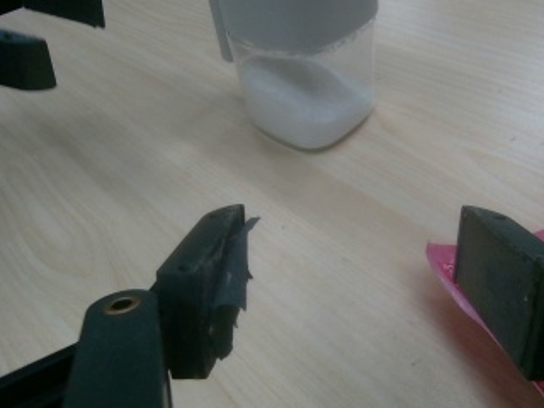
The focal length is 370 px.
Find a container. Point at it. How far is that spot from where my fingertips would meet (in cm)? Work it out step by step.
Where the fingertips would meet: at (346, 225), depth ≈ 11.2 cm
Container: at (296, 43), depth ≈ 17.7 cm
Forward = object depth - fingertip depth = 17.7 - 11.2 = 6.5 cm
Right of the fingertips ≈ -1.9 cm
Down from the fingertips ≈ -8.4 cm
Distance = sqrt(forward^2 + right^2 + down^2) = sqrt(6.5^2 + (-1.9)^2 + (-8.4)^2) = 10.8 cm
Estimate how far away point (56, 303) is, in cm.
17.9
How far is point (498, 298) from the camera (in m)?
0.083
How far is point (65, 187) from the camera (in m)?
0.231
